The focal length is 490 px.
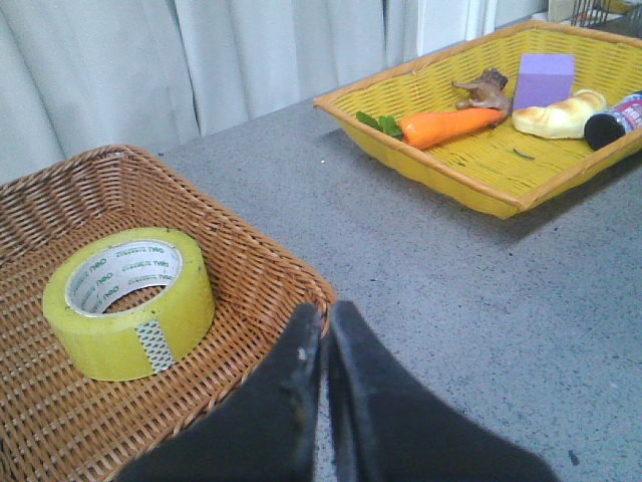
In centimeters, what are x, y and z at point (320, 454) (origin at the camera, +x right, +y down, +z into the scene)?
(-0.1, 14.6, 31.1)

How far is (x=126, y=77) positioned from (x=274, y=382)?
0.547 metres

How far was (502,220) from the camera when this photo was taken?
481 millimetres

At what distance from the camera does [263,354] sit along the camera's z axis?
358 mm

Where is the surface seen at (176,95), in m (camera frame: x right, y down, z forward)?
(-0.175, -0.151, 0.599)

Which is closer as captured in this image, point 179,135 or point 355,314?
point 355,314

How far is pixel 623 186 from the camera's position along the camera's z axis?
1.684 feet

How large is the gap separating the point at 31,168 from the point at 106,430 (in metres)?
0.354

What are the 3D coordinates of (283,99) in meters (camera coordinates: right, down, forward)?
(-0.056, -0.177, 0.723)

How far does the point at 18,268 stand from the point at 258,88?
0.379 metres

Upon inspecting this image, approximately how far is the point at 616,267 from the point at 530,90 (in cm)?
26.3

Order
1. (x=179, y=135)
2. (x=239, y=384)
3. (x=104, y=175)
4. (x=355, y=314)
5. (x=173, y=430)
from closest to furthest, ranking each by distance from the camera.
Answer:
(x=355, y=314) < (x=173, y=430) < (x=239, y=384) < (x=104, y=175) < (x=179, y=135)

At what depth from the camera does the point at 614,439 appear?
0.305 metres

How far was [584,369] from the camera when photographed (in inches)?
13.59

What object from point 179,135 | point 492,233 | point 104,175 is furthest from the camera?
point 179,135

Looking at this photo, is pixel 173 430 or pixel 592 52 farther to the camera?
pixel 592 52

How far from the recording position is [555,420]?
31.8cm

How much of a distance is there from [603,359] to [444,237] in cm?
16.4

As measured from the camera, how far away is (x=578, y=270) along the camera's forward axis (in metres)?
0.422

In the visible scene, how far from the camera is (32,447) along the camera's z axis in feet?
1.017

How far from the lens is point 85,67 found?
53.3 centimetres

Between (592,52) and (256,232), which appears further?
(592,52)

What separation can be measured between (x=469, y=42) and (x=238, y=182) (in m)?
0.363
